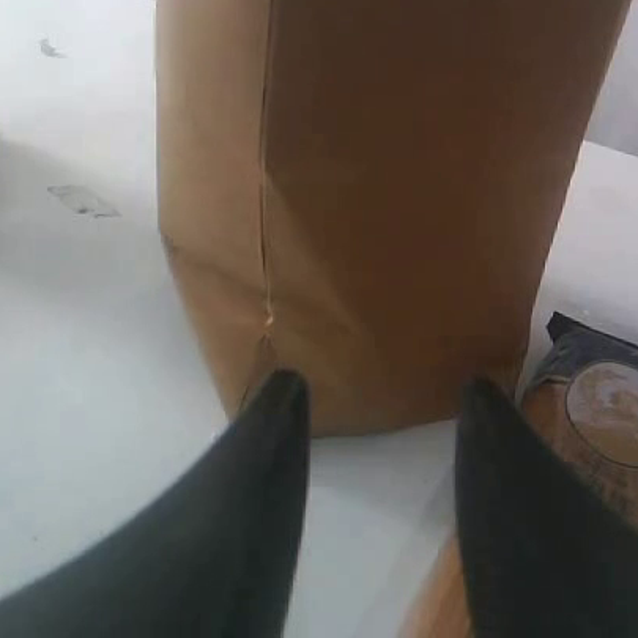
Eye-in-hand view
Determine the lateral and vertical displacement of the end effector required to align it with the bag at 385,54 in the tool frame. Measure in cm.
right: 0.2, up: 3.4

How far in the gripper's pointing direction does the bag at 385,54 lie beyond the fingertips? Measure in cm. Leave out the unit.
15.8

